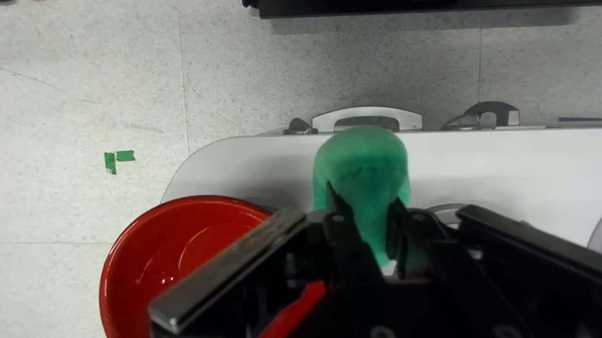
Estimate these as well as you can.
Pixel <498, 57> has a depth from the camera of 66.5 centimeters.
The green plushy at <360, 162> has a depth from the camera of 15.7 centimeters.
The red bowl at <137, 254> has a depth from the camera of 24.4 centimeters.
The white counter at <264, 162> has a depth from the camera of 27.9 centimeters.
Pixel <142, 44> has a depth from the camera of 73.1 centimeters.
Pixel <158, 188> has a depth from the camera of 77.8 centimeters.
